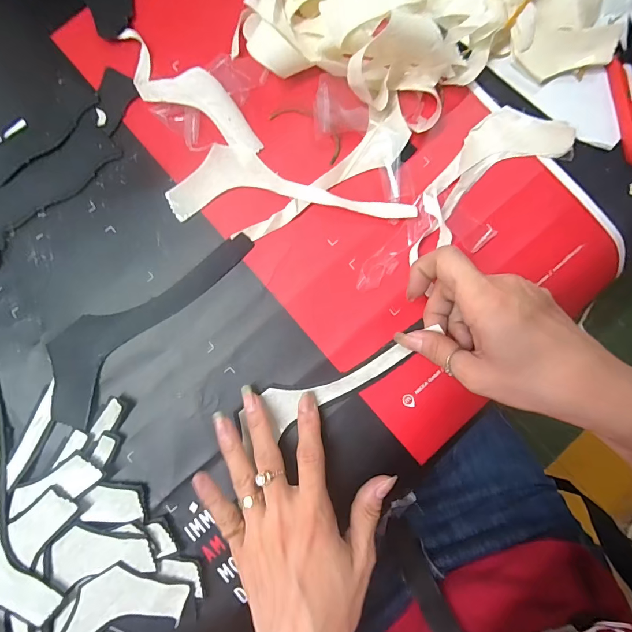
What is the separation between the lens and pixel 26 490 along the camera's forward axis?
10.25 inches

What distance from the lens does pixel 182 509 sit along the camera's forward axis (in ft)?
0.878

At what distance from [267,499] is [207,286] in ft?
0.513

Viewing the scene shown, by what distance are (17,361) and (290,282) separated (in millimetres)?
213

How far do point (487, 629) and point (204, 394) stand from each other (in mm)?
298

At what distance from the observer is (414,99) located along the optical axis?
0.282 m

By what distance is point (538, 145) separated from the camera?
0.275m

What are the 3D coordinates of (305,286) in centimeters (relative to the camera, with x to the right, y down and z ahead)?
(-0.8, -2.3, 28.1)

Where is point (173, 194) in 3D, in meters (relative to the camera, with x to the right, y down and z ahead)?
(-0.108, -0.092, 0.274)

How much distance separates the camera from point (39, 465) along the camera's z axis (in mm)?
264

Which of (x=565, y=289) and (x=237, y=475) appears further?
(x=565, y=289)

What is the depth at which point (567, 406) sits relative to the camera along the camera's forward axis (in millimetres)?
193

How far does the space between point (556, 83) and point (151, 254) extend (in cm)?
34.1

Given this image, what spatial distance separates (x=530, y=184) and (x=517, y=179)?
0.033 feet

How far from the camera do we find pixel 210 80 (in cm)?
27.4

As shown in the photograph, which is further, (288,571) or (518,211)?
(518,211)

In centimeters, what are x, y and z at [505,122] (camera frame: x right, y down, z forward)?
(14.5, -14.8, 27.9)

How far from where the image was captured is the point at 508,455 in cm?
40.4

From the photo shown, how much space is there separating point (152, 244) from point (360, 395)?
19.5 cm

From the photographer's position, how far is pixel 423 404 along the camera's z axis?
270 millimetres
